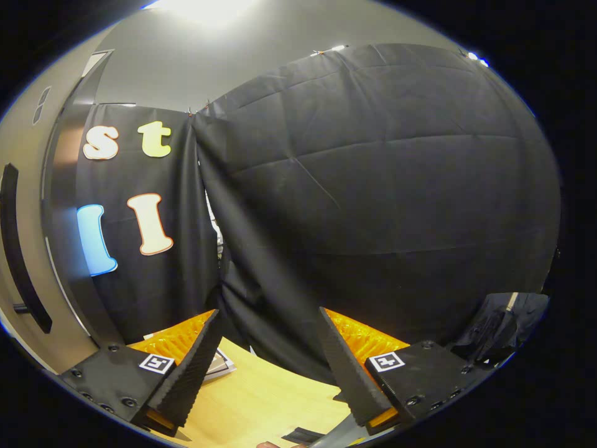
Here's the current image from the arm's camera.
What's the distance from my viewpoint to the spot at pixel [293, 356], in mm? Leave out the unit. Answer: 778
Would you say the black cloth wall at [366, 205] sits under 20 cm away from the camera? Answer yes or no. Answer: no
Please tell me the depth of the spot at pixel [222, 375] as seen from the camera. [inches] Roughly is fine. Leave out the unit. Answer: 16
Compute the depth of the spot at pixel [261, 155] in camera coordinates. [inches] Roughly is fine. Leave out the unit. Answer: 29
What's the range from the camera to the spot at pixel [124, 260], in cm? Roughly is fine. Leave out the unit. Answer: 56
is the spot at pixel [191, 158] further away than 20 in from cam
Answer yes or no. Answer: yes
